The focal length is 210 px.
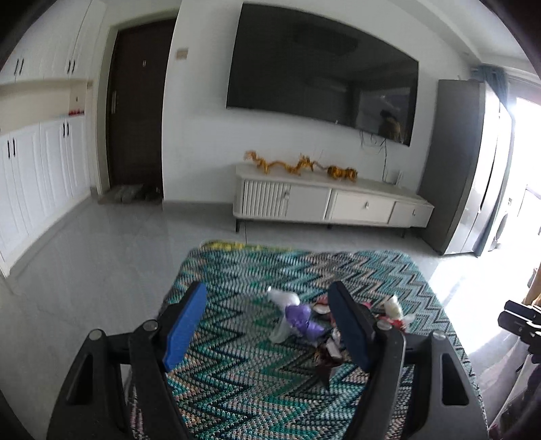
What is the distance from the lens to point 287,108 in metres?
1.253

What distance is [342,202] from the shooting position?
4.567 feet

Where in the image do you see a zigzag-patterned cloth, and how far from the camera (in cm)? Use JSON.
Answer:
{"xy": [237, 389], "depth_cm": 20.0}

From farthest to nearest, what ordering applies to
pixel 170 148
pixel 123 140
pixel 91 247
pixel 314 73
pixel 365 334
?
pixel 123 140 > pixel 170 148 > pixel 314 73 > pixel 91 247 > pixel 365 334

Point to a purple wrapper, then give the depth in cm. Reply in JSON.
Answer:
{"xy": [303, 320], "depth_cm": 26.7}

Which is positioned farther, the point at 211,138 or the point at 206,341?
the point at 211,138

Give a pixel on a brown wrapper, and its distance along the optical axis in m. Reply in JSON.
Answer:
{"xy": [326, 359], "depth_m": 0.220}

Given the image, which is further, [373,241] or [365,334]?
[373,241]

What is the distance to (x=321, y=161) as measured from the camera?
151.2 cm

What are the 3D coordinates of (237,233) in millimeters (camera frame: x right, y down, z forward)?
(-201, 39, 1382)

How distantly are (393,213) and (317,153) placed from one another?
0.789 metres

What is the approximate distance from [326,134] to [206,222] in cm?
110.4

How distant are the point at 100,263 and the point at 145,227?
1.520 ft

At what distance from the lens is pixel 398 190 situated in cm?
156.2

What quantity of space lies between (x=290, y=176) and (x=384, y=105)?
101.4cm

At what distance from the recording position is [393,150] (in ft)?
4.979

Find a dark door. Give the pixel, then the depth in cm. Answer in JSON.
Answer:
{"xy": [139, 108], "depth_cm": 159.7}

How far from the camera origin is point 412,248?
149.1 cm

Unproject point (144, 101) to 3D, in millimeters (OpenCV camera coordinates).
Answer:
(-1264, -1294, 1566)

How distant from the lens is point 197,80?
1.126 meters

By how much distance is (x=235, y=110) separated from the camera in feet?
4.139
